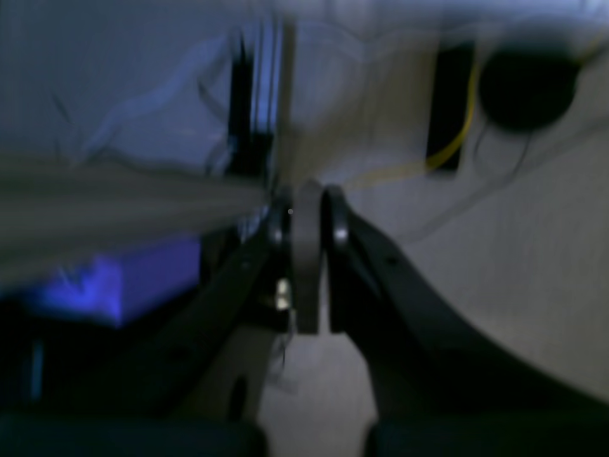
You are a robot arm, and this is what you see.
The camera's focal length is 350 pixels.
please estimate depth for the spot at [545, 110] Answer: 824 millimetres
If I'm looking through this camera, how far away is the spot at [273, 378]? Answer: 924 millimetres
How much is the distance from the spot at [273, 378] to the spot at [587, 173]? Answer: 958 millimetres
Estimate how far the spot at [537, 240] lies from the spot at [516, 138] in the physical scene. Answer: 262 millimetres
